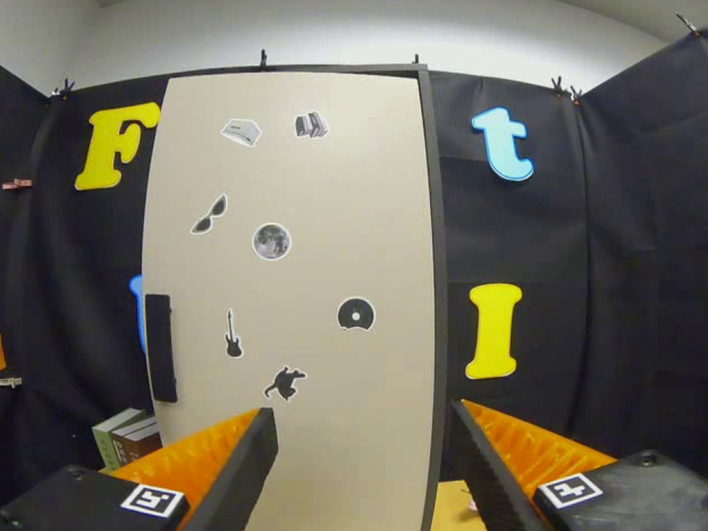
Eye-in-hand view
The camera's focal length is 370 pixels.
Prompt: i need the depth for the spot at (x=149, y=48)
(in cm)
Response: About 80.9 centimetres

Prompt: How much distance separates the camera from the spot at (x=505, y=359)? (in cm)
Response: About 100.4 centimetres

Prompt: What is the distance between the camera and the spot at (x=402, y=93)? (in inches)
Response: About 17.5 inches

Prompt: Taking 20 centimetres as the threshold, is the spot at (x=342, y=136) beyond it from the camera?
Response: Yep

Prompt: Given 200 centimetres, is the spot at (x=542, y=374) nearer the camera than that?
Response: Yep

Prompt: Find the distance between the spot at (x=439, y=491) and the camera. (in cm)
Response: About 75.3 centimetres

